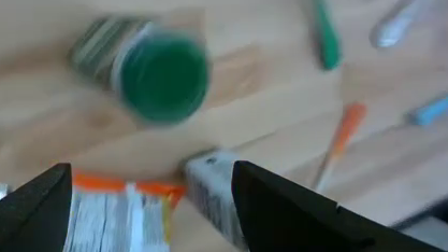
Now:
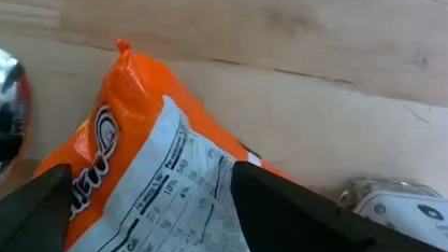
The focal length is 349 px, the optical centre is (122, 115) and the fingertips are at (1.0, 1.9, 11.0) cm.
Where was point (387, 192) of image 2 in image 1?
[193, 160]
